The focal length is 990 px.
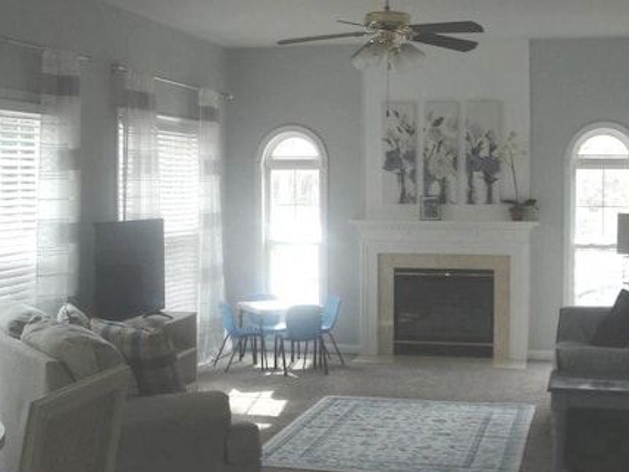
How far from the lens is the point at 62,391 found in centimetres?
256

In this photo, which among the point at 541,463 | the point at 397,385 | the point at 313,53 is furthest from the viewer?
the point at 313,53

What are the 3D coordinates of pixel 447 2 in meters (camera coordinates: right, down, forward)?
(0.97, -1.71, 7.28)

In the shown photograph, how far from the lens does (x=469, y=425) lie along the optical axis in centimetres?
680

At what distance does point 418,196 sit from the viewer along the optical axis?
9500 mm

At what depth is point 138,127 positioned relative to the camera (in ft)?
24.3

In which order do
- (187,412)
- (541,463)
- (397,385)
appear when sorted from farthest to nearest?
(397,385) > (541,463) > (187,412)

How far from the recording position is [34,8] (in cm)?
619

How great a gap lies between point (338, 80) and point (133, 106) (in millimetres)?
2826

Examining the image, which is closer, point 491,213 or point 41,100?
point 41,100

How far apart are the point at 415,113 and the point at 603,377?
15.4 ft

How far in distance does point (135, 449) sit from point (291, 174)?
18.5 feet

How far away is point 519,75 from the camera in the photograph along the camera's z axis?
9297 millimetres

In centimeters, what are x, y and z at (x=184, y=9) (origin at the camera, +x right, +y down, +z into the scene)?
(-100, -174, 758)

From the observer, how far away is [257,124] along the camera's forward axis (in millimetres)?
9802

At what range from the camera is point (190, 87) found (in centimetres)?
867

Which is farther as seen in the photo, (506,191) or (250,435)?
(506,191)

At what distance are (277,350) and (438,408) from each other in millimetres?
1908

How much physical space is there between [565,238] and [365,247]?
1860mm

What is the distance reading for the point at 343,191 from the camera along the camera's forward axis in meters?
9.65

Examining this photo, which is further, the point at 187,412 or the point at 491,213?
the point at 491,213

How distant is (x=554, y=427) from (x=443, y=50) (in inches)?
200

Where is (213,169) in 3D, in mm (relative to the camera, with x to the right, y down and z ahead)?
(-926, -608, 9067)
